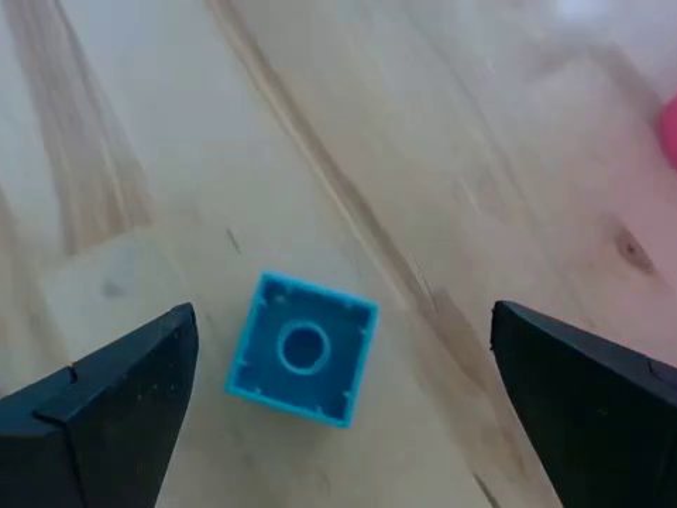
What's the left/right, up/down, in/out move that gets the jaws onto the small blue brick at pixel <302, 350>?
left: 1.3 centimetres; down: 1.0 centimetres; forward: 0.7 centimetres
